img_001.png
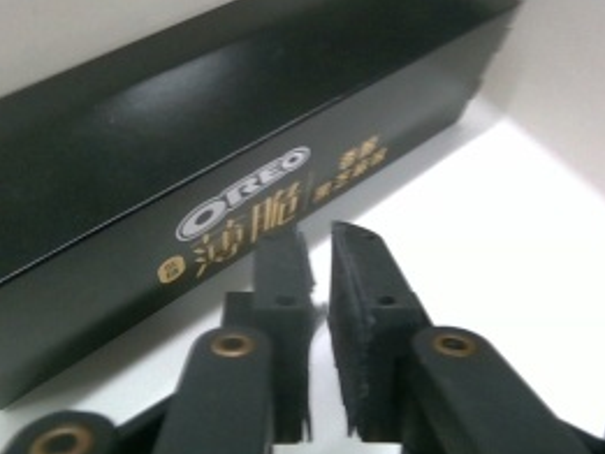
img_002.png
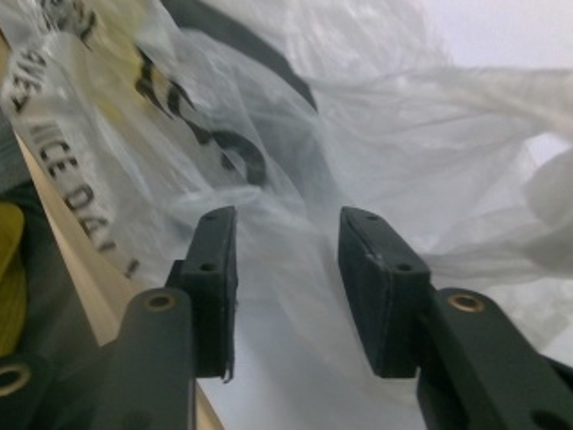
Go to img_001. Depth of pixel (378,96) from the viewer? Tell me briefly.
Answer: The depth of pixel (378,96) is 146mm.
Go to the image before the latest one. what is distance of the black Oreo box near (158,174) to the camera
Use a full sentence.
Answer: The distance from the camera to the black Oreo box near (158,174) is 114mm.
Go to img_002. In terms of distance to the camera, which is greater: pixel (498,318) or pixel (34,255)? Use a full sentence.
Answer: Between pixel (498,318) and pixel (34,255), the more distant from the lens is pixel (34,255).
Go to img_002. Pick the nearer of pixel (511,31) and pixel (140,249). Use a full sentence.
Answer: When pixel (511,31) and pixel (140,249) are compared by distance to the camera, the closer is pixel (140,249).
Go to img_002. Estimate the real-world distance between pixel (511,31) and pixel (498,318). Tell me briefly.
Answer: Pixel (511,31) and pixel (498,318) sit about 250mm from each other.
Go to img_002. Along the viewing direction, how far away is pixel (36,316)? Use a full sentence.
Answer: Seen from the camera, pixel (36,316) lies at a depth of 253mm.
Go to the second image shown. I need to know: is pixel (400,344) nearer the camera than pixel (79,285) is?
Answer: yes
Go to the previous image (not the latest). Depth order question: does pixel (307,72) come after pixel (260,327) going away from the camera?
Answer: yes
